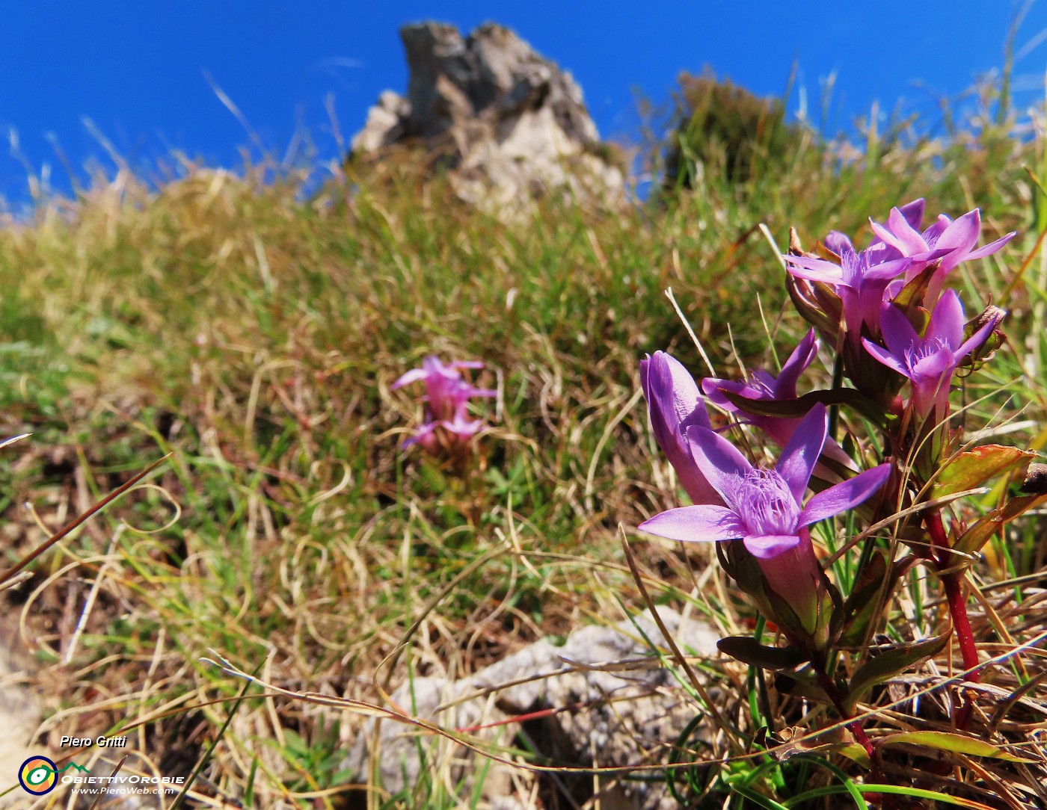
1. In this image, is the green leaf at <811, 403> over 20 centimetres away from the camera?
Nope
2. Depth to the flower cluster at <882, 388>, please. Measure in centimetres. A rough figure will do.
10 centimetres
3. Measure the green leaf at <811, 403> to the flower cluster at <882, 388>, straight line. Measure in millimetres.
11 millimetres
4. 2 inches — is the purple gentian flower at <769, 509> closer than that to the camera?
Nope
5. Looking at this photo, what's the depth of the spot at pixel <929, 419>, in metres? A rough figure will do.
0.10 metres
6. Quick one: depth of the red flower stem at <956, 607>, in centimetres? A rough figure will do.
11 centimetres
